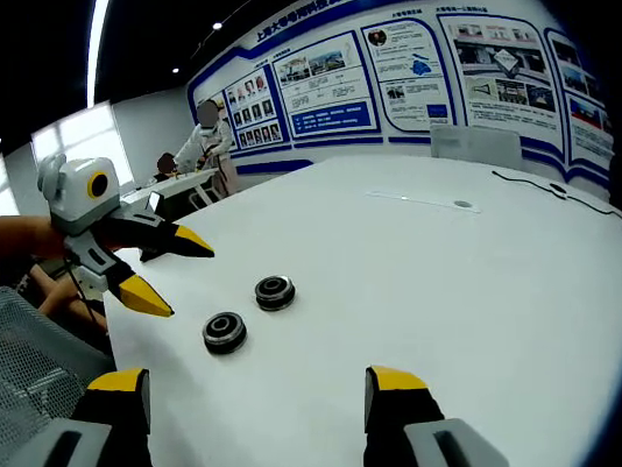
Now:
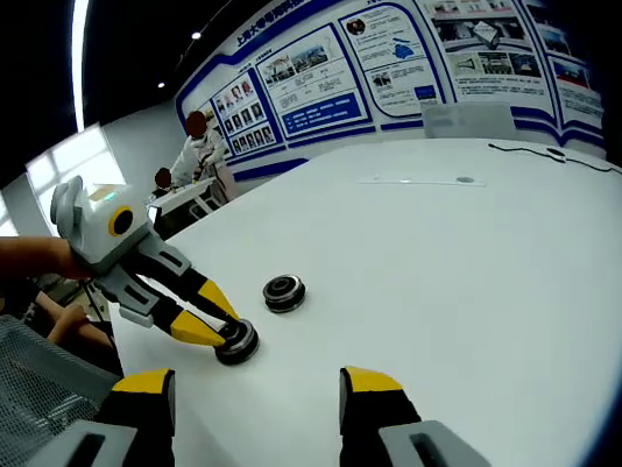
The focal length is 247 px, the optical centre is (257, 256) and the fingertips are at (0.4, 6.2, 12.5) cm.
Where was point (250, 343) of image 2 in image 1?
[238, 336]
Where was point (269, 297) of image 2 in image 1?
[260, 295]
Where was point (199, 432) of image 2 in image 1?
[186, 417]
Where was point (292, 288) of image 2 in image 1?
[283, 289]
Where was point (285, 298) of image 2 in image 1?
[276, 298]
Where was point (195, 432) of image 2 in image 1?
[181, 417]
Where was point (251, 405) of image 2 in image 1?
[234, 395]
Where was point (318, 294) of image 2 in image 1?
[308, 296]
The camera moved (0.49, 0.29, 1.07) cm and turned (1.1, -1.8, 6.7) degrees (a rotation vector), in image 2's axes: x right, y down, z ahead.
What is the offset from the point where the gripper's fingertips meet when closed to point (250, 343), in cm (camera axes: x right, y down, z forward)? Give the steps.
Match in image 1: (238, 336)
Lens distortion: small
Without the rotation = (238, 336) rotated by (-1.1, 1.8, -6.7) degrees = (255, 342)
Shift in x = 255 − 250 = 5 px, too small to triangulate
Estimated depth ≈ 20.4 cm
Right of the camera ≈ -0.6 cm
Down from the camera ≈ 7.5 cm
Offset = (right, down, depth) − fingertips = (-0.6, 7.5, 20.4) − (0.4, 6.2, 12.5) = (-1.0, 1.3, 7.9) cm
Between the fingers? no
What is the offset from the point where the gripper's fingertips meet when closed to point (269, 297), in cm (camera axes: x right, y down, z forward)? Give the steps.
Match in image 1: (260, 295)
Lens distortion: small
Without the rotation = (260, 295) rotated by (-1.1, 1.8, -6.7) degrees = (273, 299)
Shift in x = 273 − 269 = 4 px, too small to triangulate
Estimated depth ≈ 24.5 cm
Right of the camera = (x − centre x) × depth / focal length = (269 − 257) × 24.5 / 247 = 1.2 cm
Down from the camera = (y − centre y) × depth / focal length = (297 − 256) × 24.5 / 247 = 4.1 cm
Offset = (right, down, depth) − fingertips = (1.2, 4.1, 24.5) − (0.4, 6.2, 12.5) = (0.8, -2.1, 12.0) cm
Between the fingers? no
